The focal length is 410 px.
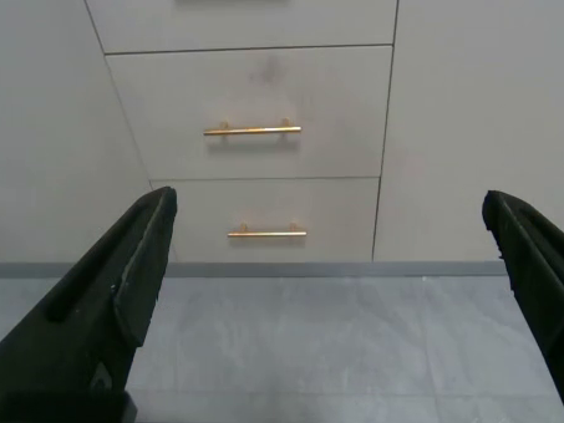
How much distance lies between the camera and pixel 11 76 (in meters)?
0.614

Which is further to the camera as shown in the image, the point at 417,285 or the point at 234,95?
the point at 417,285

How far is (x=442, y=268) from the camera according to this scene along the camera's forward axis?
878 millimetres

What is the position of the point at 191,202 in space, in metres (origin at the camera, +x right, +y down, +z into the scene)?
(-0.171, -0.018, 0.783)

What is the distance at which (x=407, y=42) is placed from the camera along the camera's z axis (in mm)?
555

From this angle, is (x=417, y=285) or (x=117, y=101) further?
(x=417, y=285)

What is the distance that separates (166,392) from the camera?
77.9 centimetres

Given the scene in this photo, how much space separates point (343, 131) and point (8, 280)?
900mm

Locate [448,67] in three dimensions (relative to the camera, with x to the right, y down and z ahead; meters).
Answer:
(0.244, -0.210, 0.578)

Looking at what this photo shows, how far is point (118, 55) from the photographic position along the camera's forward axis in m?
0.582

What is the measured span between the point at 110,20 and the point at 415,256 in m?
0.703

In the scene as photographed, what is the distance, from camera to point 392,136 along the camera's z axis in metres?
0.659

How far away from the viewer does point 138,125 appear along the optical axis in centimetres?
66.4

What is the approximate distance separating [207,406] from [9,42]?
0.668m

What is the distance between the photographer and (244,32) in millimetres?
553

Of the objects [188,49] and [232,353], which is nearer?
[188,49]

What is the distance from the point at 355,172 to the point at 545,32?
0.343m

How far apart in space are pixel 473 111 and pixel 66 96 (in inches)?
24.83

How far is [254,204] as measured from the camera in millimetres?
781

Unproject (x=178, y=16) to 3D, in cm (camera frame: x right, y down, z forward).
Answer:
(-13.6, -25.8, 54.1)

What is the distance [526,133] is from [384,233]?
31.2cm
